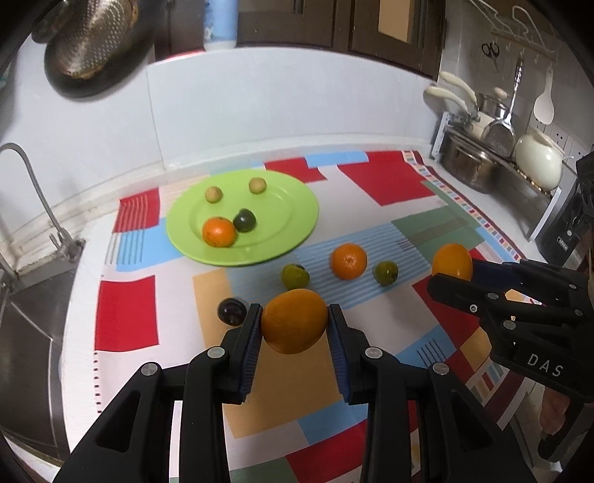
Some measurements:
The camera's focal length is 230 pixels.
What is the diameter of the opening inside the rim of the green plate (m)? about 0.193 m
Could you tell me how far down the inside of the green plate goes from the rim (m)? about 0.015 m
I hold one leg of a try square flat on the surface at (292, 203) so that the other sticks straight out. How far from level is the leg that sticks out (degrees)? about 71°
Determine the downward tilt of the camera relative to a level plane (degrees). about 44°
